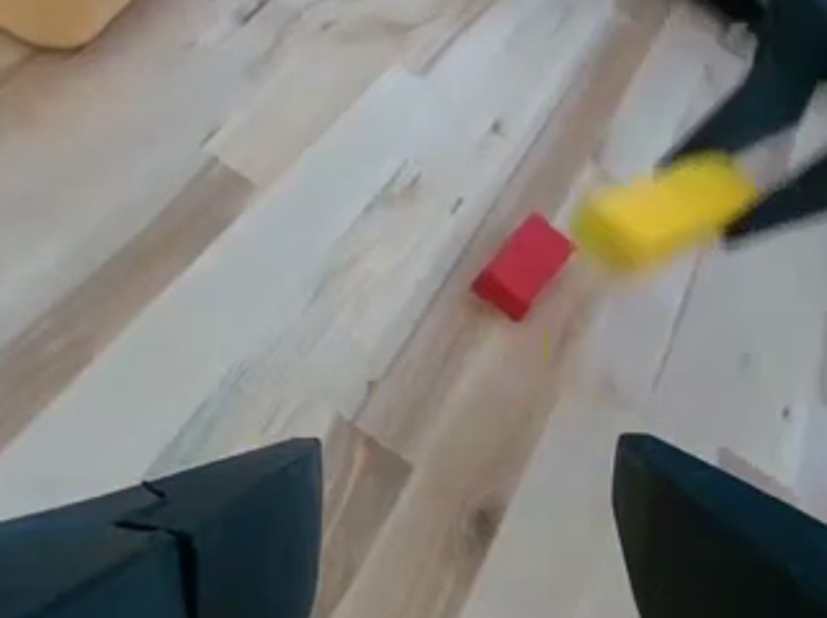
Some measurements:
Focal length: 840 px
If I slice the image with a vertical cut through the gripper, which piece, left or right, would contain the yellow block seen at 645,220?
Right
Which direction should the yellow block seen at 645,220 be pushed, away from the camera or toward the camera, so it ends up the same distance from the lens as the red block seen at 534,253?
Away from the camera
